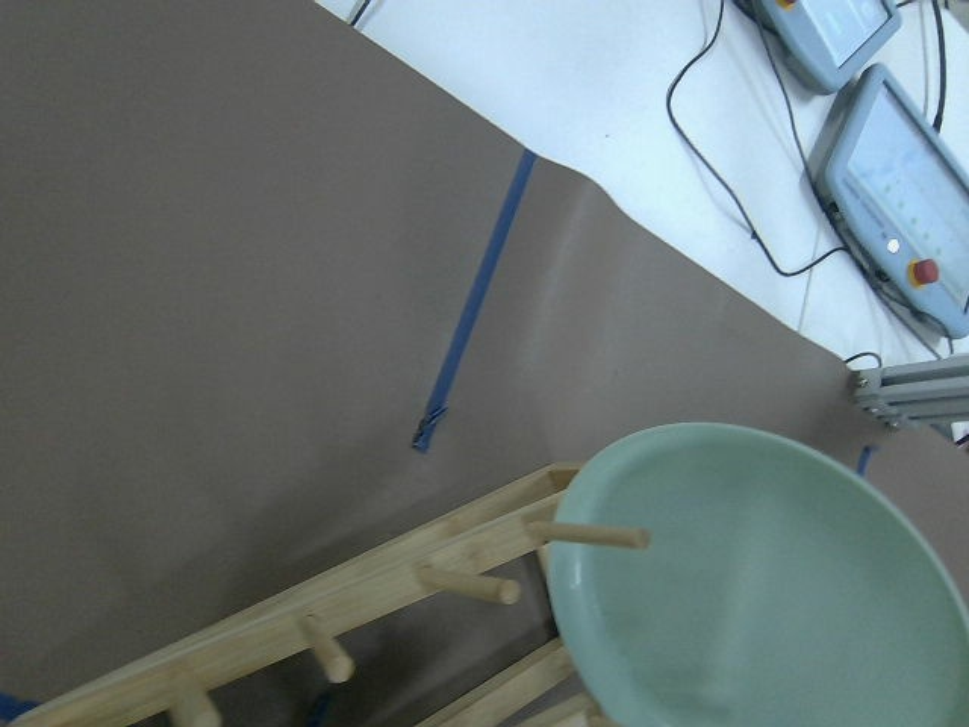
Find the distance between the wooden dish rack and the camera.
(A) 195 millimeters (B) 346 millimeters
B
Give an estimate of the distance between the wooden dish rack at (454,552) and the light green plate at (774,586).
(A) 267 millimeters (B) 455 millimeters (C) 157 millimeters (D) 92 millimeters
C
